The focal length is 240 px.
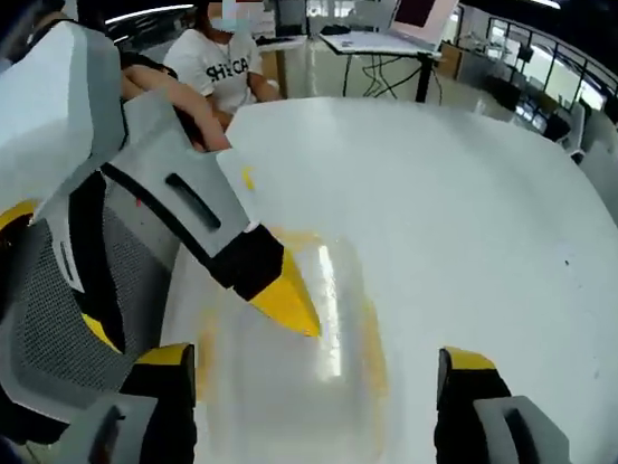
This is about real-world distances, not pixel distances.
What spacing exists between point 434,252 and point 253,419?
0.256 meters

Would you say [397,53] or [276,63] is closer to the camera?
[397,53]

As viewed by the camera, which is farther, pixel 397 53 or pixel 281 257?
pixel 397 53

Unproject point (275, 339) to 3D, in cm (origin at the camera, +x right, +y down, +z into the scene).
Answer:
(-3.1, 9.8, 20.0)

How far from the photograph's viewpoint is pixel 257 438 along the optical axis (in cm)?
14.2

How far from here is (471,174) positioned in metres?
0.331

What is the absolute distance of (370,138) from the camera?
392 millimetres

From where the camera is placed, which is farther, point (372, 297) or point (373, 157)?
point (373, 157)

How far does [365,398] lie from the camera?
162 mm

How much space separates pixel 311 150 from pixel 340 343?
0.965 feet

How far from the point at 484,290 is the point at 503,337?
61mm

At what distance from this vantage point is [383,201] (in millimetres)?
295

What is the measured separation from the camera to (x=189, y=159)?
0.070 meters

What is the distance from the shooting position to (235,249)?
3.35 inches

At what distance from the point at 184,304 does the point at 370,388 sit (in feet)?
0.673

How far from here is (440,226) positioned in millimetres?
267

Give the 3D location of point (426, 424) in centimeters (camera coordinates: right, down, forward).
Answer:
(10.4, 16.7, 13.8)

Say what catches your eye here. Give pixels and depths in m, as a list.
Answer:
- person [218, 64]: 0.576 m
- container [291, 405]: 0.162 m
